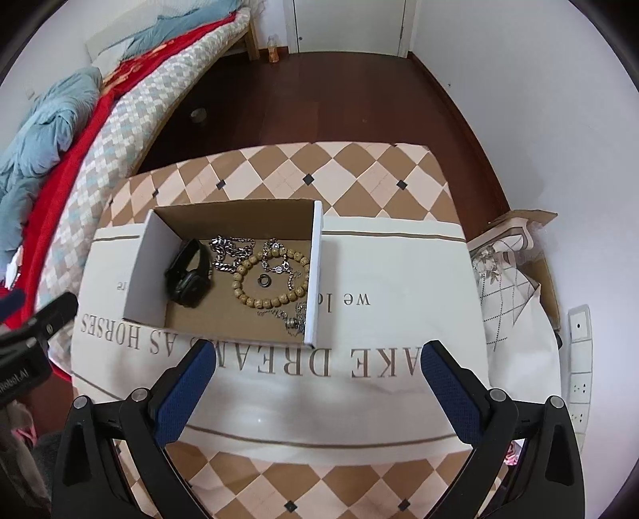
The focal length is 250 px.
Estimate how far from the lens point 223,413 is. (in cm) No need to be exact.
approx. 21 cm
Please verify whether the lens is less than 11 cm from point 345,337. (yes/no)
no
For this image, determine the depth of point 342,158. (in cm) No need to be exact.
approx. 31 cm
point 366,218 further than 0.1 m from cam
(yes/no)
yes
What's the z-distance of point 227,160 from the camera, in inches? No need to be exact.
approx. 13 in
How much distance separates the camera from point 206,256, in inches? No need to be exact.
approx. 10 in
